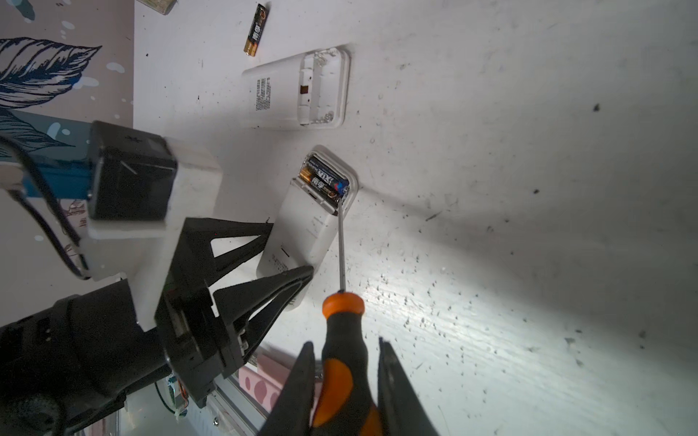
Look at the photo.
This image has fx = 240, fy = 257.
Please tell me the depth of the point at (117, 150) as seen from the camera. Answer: 93 mm
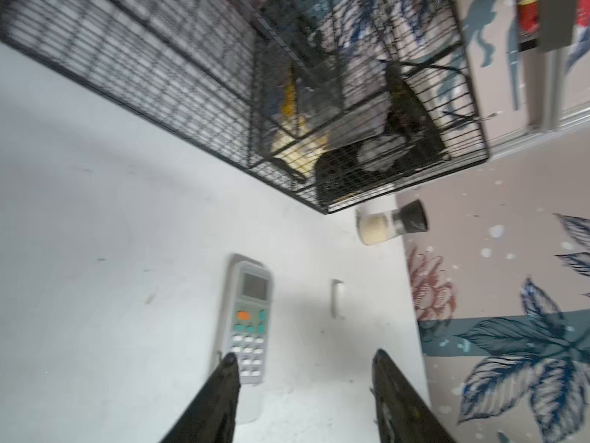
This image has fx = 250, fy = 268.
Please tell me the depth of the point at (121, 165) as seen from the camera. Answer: 221 mm
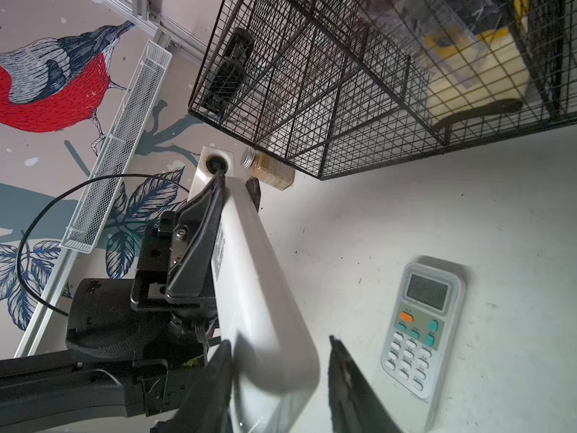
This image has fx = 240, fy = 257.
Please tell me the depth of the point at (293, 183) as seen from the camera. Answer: 542 mm
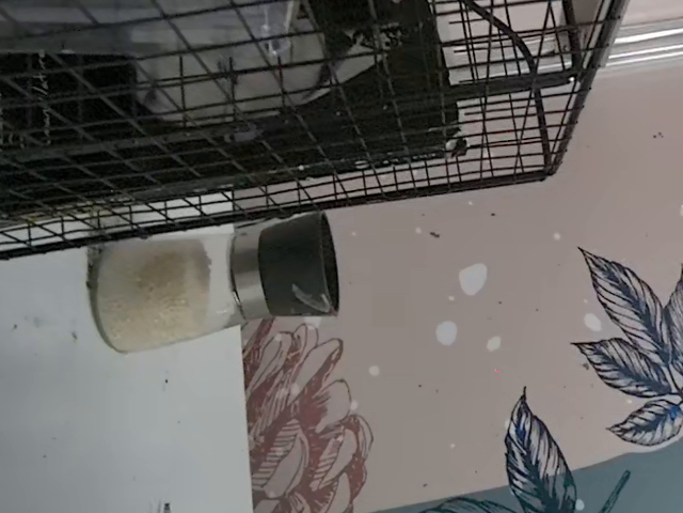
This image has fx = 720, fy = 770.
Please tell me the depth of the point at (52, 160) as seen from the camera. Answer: 304 mm
